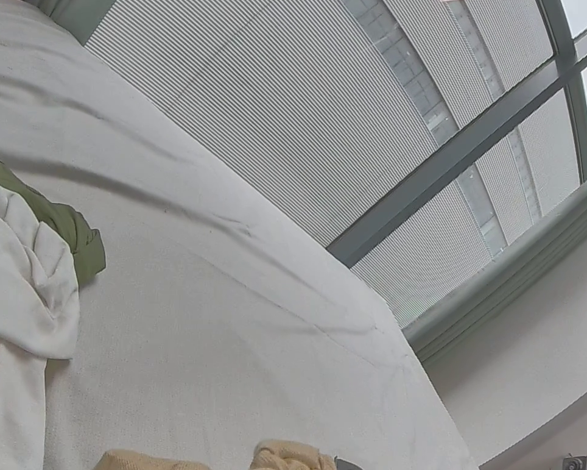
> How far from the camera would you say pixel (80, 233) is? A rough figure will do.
28 centimetres
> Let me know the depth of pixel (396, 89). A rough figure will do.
125 centimetres
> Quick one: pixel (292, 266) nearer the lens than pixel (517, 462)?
yes
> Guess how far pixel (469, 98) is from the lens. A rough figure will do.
132 centimetres
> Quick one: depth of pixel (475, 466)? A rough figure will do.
78 centimetres
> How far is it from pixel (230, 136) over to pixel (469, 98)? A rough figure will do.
109 centimetres
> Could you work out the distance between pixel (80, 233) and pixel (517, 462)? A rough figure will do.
267 centimetres
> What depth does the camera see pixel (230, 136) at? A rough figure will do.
117 centimetres
